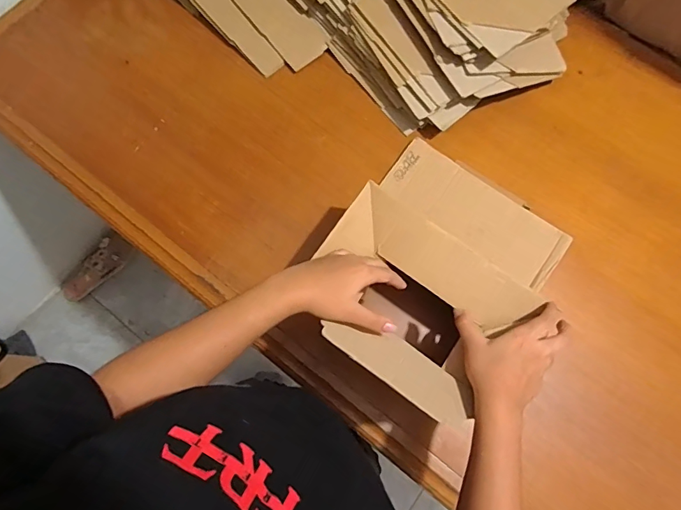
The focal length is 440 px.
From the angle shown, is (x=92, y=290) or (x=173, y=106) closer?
(x=173, y=106)

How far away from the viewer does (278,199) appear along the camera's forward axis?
64.8cm

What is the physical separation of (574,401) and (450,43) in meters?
0.501

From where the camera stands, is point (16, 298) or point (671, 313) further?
point (16, 298)

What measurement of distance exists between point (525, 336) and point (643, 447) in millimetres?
272

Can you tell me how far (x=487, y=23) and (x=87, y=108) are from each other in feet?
1.951

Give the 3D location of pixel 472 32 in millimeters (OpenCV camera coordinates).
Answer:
(177, -300, 605)

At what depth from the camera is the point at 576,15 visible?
0.760 metres

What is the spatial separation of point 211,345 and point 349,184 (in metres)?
0.342

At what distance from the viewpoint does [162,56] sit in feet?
2.270

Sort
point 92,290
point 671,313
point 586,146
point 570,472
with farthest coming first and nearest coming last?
point 92,290 → point 586,146 → point 671,313 → point 570,472

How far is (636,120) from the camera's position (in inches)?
28.04

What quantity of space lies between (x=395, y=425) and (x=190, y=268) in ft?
1.122

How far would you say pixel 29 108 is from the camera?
2.155 ft

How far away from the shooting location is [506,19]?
0.613 m

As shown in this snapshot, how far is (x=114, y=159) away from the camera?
2.090 feet

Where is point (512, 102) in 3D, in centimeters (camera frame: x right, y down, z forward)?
(27.1, -24.1, 71.2)

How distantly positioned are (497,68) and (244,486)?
63.0 centimetres

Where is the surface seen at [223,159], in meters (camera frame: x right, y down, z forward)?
(-0.177, -0.143, 0.657)

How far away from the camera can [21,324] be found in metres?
1.257

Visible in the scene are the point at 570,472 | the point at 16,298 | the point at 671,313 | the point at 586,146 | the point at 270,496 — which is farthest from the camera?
the point at 16,298

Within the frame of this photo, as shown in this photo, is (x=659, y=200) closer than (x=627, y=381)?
No

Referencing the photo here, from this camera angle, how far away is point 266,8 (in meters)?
0.702
